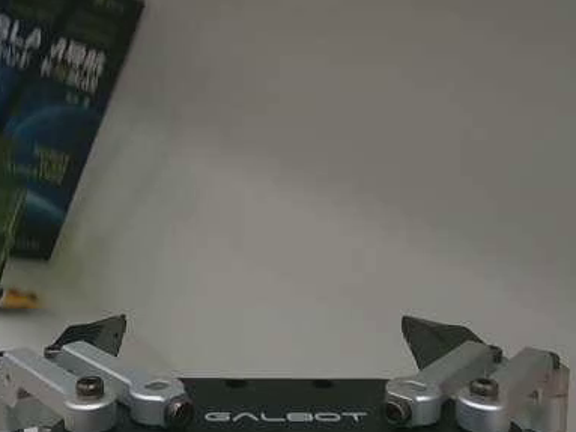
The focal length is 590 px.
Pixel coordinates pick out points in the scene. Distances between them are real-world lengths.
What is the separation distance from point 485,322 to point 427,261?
0.044 metres

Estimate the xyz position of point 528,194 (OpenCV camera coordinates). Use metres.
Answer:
(0.122, -0.011, 0.309)

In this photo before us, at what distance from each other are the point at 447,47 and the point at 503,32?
0.031m

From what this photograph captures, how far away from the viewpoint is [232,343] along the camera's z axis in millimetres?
411

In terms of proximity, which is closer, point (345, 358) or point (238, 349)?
point (345, 358)

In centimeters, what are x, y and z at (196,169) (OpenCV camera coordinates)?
(-7.2, -3.6, 45.2)

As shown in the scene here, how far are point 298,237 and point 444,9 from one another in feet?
0.538

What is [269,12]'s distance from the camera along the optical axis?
1.397ft

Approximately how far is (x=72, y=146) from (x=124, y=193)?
0.072 metres

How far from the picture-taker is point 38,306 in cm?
45.9

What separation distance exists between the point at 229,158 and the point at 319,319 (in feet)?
0.455

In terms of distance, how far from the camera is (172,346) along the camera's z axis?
0.444m

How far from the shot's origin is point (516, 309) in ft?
1.006

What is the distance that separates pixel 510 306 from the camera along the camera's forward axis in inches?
12.13

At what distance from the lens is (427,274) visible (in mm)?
335

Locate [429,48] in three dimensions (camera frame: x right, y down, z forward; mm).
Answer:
(82, -98, 350)

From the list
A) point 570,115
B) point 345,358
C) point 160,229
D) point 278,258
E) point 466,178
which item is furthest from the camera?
point 160,229

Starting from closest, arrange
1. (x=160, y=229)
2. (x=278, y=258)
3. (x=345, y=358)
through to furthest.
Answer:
1. (x=345, y=358)
2. (x=278, y=258)
3. (x=160, y=229)

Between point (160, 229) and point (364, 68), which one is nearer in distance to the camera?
point (364, 68)

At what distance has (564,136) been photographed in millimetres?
302

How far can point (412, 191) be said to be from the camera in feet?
1.134

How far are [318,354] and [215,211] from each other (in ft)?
0.431

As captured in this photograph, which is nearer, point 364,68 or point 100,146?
point 364,68
